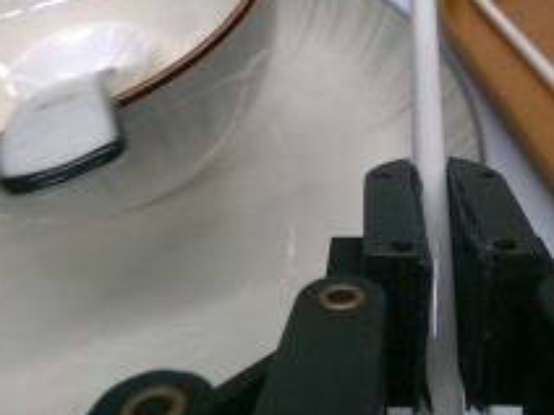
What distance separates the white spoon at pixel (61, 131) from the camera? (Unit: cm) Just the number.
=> 8.7
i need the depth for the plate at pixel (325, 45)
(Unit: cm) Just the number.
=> 19.6
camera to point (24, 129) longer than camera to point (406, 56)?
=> No
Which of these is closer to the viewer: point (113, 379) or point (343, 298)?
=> point (343, 298)
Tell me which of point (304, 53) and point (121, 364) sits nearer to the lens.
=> point (121, 364)
